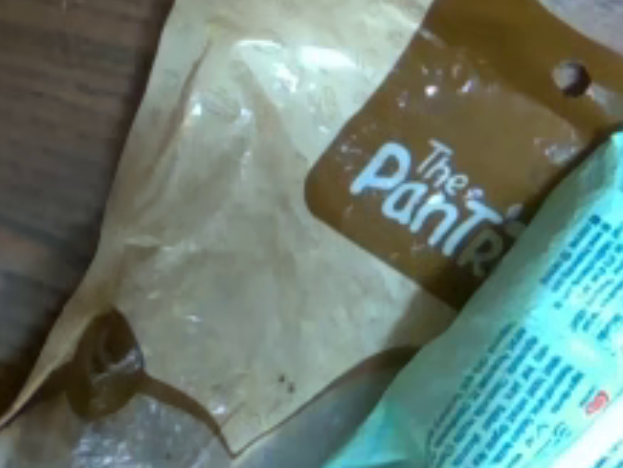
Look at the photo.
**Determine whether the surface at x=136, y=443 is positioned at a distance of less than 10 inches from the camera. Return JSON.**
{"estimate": true}

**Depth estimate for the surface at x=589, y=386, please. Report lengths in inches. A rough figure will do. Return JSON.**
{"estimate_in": 7}

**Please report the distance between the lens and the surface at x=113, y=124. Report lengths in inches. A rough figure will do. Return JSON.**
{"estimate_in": 8}

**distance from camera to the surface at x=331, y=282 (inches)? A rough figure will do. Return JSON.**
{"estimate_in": 8}

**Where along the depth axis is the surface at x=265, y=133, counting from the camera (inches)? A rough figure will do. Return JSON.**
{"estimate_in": 7}

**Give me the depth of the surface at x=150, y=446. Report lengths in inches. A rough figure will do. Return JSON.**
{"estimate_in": 7}

